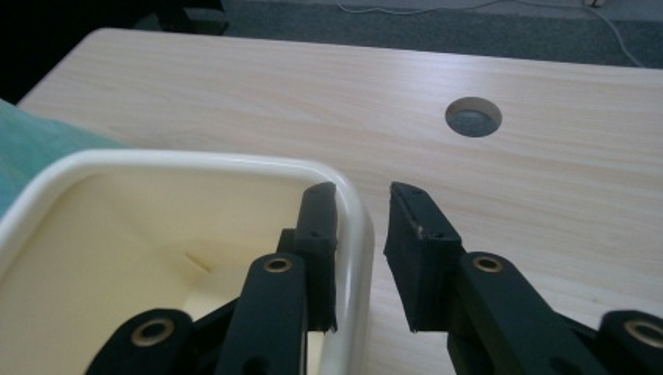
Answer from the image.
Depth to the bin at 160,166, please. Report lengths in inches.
Roughly 6.0 in from the viewpoint.
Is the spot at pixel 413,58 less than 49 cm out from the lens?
Yes.
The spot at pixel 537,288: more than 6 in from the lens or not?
Yes.
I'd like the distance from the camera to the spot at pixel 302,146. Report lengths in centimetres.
Estimated at 32.9 cm.
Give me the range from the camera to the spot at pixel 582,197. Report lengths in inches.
That's 10.2 in.
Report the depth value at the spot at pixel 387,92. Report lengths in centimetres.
About 34.7 cm.
